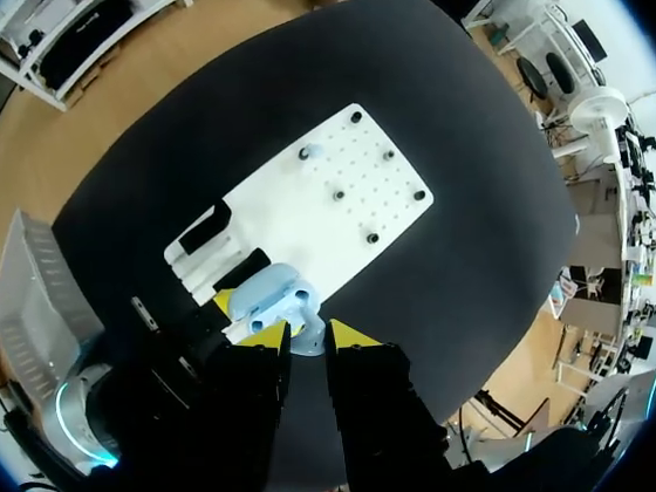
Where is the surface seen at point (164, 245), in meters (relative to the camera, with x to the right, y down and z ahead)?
(-0.191, 0.002, 0.247)

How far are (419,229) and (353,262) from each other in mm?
97

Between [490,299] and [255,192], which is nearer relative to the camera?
[255,192]

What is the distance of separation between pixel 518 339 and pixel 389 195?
1.228ft

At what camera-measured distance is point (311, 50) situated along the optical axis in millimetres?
270

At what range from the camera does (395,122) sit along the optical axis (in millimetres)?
289

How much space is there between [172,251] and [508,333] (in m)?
0.525

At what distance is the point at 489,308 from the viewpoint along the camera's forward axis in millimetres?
319

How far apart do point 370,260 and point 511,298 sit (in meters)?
0.276

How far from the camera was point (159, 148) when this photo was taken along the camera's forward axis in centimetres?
24.3

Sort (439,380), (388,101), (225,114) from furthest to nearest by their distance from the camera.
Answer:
(439,380)
(388,101)
(225,114)

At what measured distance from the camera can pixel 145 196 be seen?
24.1 cm

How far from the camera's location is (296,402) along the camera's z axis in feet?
0.894

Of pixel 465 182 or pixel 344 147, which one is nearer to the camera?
pixel 344 147

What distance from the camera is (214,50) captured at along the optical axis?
932 mm

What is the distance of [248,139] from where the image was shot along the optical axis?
0.857 feet

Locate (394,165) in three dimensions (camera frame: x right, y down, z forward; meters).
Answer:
(0.081, -0.096, 0.283)

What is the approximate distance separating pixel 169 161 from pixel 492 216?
17.91 inches

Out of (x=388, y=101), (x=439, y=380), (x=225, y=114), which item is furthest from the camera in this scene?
(x=439, y=380)

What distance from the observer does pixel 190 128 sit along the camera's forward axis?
24.9cm

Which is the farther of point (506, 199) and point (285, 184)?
point (506, 199)

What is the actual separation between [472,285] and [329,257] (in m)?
0.215

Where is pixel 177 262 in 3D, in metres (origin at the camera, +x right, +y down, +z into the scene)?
(-0.170, 0.021, 0.245)
